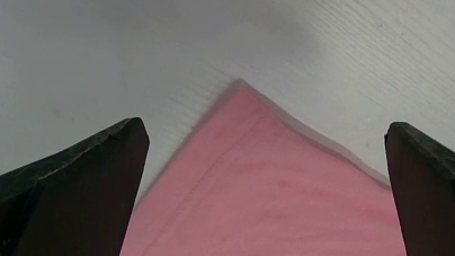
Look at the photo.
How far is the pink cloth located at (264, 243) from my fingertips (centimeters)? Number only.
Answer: 10.6
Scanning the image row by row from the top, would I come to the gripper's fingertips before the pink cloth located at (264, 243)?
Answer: yes
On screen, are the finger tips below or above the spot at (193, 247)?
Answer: above
